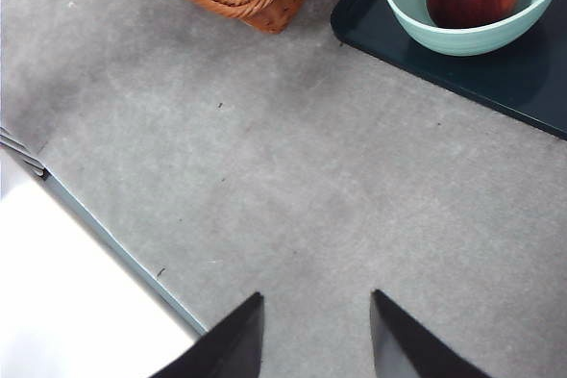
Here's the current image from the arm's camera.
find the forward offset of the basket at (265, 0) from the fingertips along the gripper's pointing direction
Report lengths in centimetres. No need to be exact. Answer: 27
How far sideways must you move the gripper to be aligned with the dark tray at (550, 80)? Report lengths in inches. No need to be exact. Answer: 6 to the right
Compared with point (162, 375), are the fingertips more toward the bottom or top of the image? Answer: top
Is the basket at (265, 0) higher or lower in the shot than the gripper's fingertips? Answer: higher
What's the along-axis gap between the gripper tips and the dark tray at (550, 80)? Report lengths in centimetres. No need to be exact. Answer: 21
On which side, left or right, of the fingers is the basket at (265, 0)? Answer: left
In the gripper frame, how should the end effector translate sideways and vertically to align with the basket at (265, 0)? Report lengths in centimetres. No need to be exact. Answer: 4 to the left; 10 up
